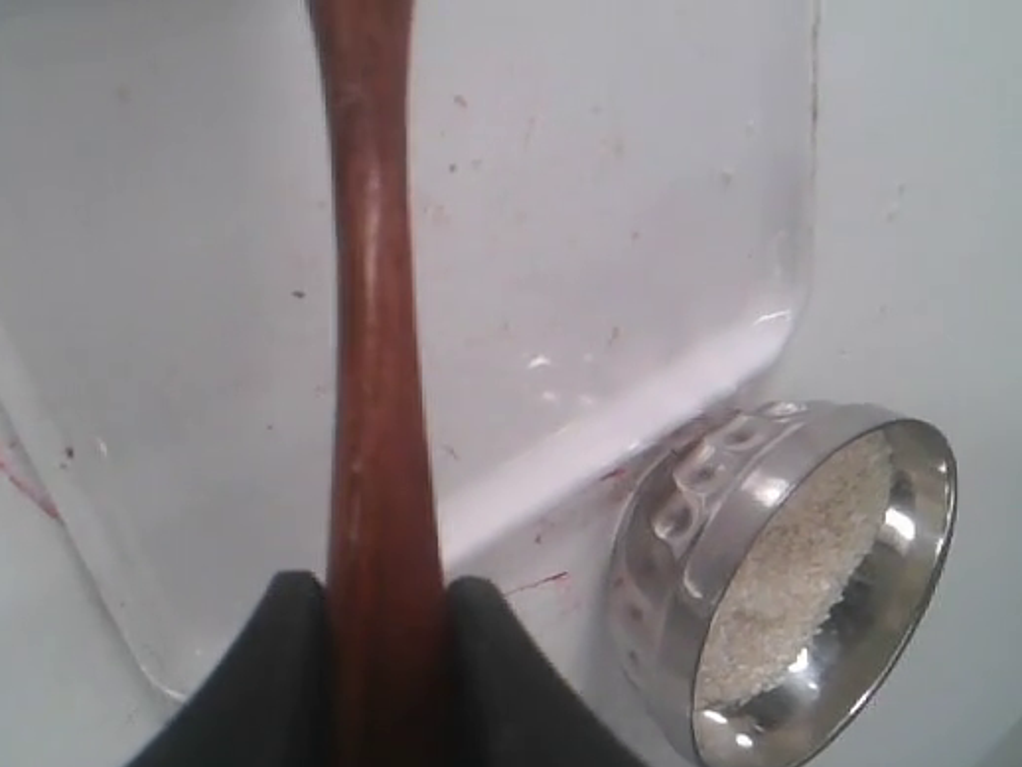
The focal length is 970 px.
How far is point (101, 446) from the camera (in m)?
0.232
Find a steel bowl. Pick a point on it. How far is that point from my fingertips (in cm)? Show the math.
Where the fingertips would meet: pixel (384, 687), depth: about 12.0 cm
Steel bowl: pixel (699, 511), depth: about 30.6 cm
Ahead = object depth - fingertip depth = 30.6 - 12.0 = 18.6 cm
Right of the fingertips: about 9.8 cm
Down from the fingertips: about -0.6 cm
Distance = sqrt(ahead^2 + right^2 + down^2) = sqrt(18.6^2 + 9.8^2 + (-0.6)^2) = 21.0 cm
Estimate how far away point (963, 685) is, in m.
0.589
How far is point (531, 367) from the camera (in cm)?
30.6
